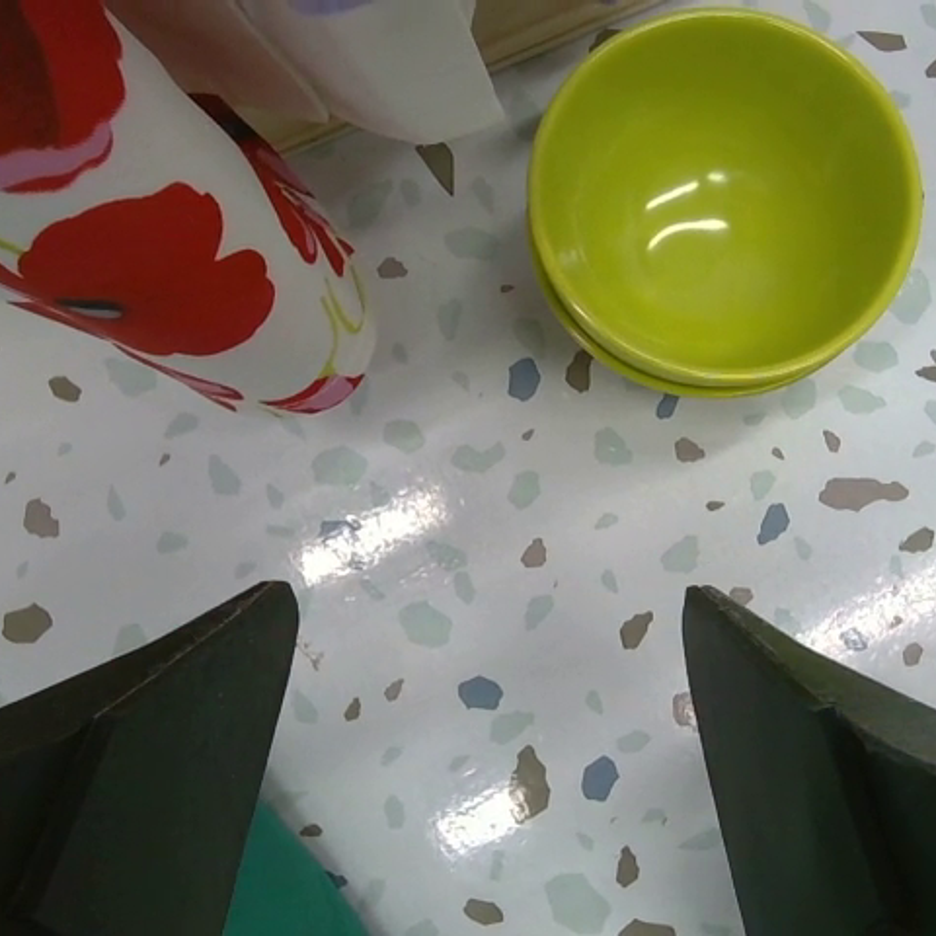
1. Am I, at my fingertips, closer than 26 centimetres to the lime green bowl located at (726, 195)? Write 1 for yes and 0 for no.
1
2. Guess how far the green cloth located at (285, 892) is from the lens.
~24.4 centimetres
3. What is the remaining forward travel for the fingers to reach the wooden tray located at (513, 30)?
~22.0 centimetres
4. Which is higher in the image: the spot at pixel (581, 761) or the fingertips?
the fingertips
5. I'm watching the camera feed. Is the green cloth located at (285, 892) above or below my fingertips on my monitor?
below
